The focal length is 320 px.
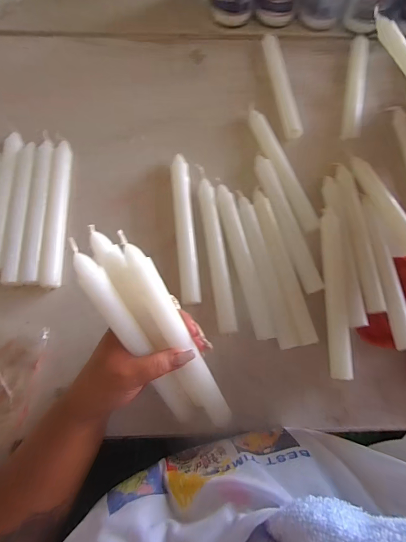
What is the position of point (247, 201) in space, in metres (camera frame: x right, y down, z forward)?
(0.058, -0.090, 0.410)

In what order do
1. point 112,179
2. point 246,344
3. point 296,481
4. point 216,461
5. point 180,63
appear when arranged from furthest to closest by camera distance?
point 180,63
point 112,179
point 246,344
point 216,461
point 296,481

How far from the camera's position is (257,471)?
25.5 cm

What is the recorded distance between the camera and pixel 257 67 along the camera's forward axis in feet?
1.636

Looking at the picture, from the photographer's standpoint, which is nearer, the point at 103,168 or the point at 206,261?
the point at 206,261

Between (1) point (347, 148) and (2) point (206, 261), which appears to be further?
(1) point (347, 148)

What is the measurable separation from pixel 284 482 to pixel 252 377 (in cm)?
12.5

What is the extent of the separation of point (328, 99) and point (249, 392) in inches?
16.82

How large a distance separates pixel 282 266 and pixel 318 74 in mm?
321

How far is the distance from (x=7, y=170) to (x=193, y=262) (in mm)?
277

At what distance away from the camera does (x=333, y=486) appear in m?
0.229

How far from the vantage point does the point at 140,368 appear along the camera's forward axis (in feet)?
0.883

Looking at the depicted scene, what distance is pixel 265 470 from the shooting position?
0.838ft

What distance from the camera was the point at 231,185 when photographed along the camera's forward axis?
1.390 ft

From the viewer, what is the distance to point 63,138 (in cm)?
44.7

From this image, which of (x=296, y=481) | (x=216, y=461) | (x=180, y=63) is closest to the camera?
(x=296, y=481)

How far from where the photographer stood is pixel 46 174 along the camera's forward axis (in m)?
0.420

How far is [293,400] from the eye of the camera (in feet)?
1.170

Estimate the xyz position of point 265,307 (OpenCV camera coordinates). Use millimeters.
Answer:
(73, 43, 372)

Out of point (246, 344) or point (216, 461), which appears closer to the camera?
point (216, 461)

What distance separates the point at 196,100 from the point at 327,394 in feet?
1.490

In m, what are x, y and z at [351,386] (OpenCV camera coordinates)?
(0.169, 0.132, 0.362)

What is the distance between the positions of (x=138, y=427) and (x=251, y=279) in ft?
0.678
